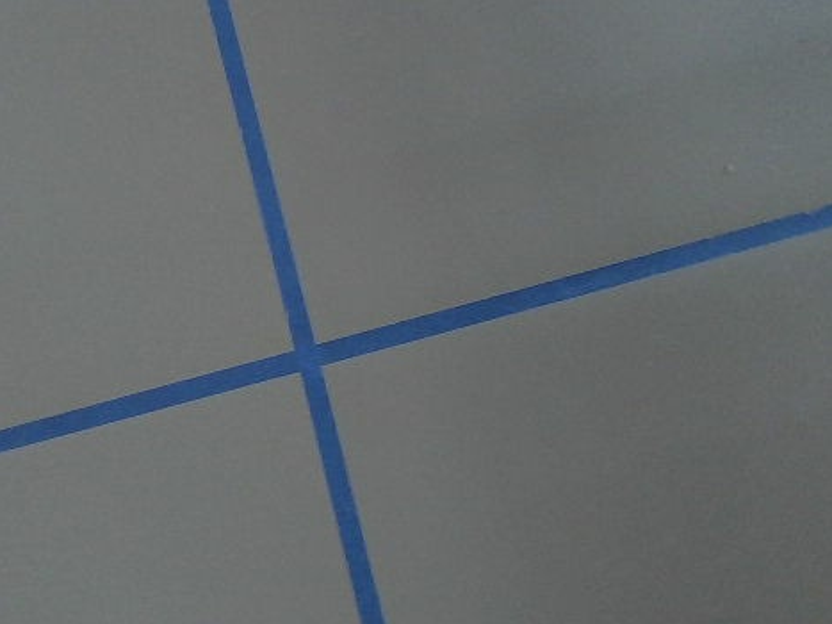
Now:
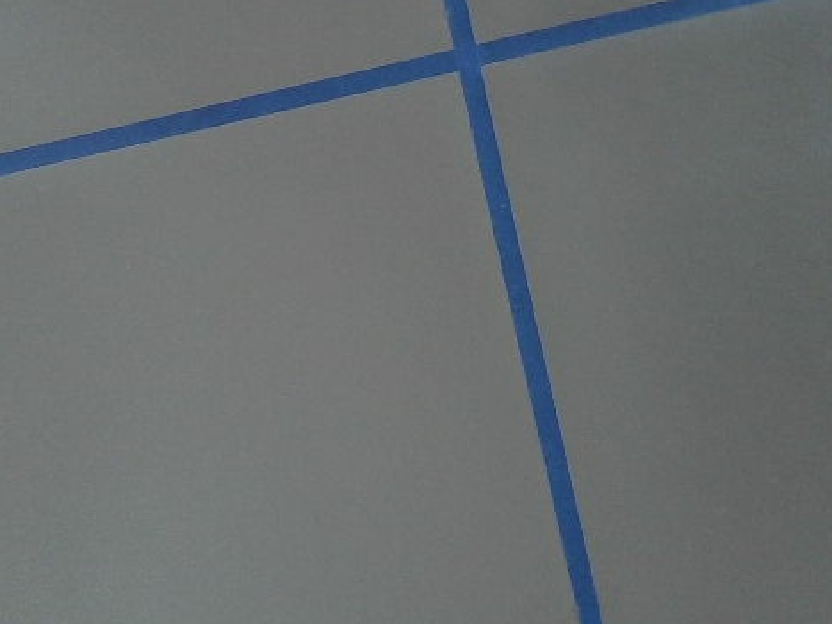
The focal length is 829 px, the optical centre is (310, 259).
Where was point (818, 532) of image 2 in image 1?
out of view
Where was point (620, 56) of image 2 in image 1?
[334, 386]
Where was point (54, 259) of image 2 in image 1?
out of view
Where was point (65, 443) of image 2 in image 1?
out of view
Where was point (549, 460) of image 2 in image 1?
out of view
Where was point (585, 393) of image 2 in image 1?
out of view
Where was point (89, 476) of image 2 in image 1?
out of view
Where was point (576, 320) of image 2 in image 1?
out of view
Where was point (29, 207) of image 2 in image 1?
out of view
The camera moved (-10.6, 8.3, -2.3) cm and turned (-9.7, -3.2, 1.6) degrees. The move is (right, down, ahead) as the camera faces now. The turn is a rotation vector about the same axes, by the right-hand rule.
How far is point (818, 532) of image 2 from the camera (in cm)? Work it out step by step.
Match in image 1: out of view, so can't triangulate
Depth ≈ 35.8 cm
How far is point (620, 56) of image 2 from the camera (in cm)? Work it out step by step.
Match in image 1: (334, 386)
Lens distortion: small
Without the rotation = (334, 386) rotated by (9.7, 3.2, -1.6) degrees = (382, 243)
Parallax in x = 382 - 620 = -238 px
Pixels from centre = 382 - 310 = 72 px
Depth = (focal length × move right - pixels from centre × move ahead) / parallax = (829 × (-10.6) - 72 × (-2.3)) / (-238) = (-8787.4 - (-165.6)) / (-238) = -8621.8 / (-238) = 36.2 cm
